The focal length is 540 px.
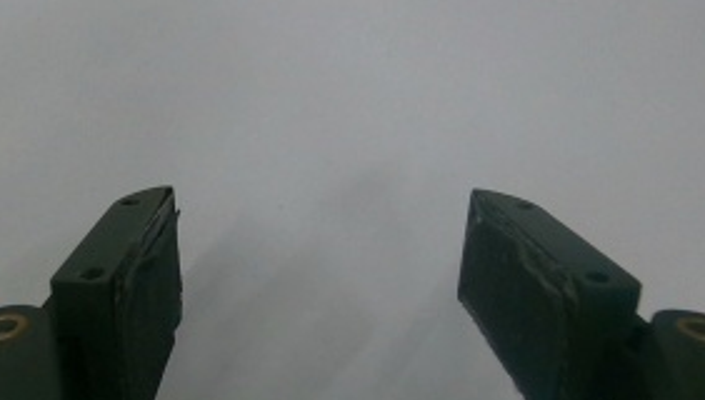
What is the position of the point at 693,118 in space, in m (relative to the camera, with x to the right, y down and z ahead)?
(0.093, -0.022, 0.163)

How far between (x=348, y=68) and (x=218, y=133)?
39 mm

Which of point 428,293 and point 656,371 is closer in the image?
point 656,371

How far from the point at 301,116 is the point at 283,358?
0.060 m

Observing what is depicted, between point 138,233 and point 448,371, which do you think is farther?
point 448,371

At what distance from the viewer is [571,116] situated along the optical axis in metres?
0.155

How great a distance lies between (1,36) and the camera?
0.426ft

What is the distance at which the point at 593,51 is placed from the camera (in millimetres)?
163

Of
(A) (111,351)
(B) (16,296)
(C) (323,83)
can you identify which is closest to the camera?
(A) (111,351)

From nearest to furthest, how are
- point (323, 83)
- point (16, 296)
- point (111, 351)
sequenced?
point (111, 351) < point (16, 296) < point (323, 83)

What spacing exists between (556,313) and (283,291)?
0.212ft

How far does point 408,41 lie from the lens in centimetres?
15.2

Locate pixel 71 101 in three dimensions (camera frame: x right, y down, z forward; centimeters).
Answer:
(-6.9, -2.5, 12.9)

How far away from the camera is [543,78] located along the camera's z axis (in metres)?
0.157

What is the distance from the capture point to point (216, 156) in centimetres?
13.2

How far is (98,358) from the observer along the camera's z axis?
0.225 feet

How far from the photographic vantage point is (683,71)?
16.7 centimetres

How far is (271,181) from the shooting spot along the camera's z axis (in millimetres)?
133

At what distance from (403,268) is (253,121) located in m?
0.052

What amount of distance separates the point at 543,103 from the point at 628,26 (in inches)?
1.51

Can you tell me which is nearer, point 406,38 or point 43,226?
point 43,226

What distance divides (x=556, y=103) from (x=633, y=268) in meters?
0.047

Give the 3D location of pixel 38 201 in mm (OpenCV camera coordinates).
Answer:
(-74, 0, 120)
